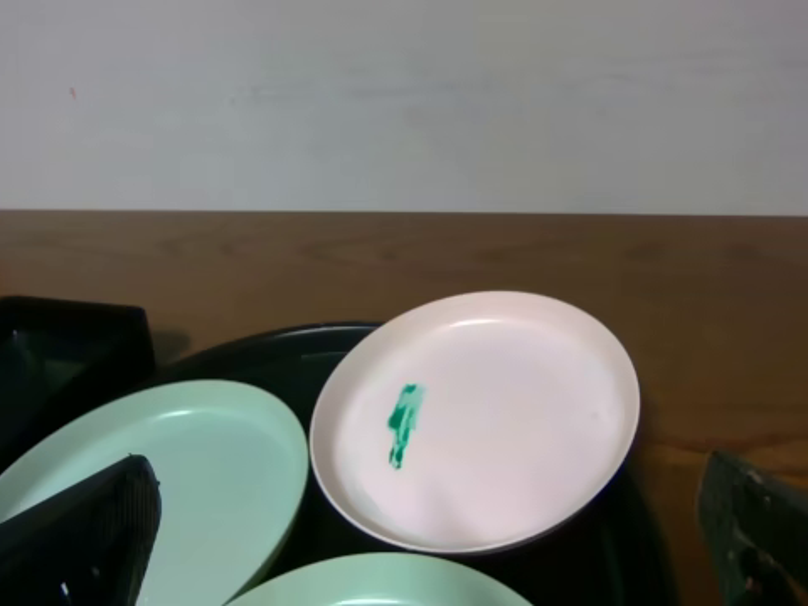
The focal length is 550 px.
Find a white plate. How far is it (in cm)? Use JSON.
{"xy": [517, 364], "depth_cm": 33.7}
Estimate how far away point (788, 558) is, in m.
0.065
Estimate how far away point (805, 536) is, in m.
0.064
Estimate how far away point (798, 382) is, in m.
0.331
